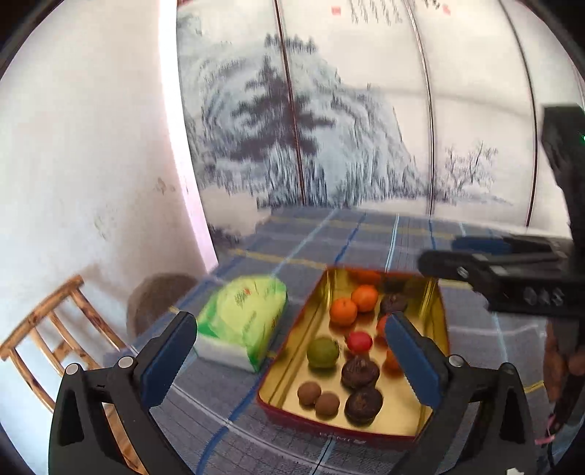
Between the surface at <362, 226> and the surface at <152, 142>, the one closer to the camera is the surface at <362, 226>.
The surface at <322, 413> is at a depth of 179 mm.
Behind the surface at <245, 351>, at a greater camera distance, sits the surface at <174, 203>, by 712 mm.
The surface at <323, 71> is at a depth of 598 mm.
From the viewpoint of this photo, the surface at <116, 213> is 662 mm away.
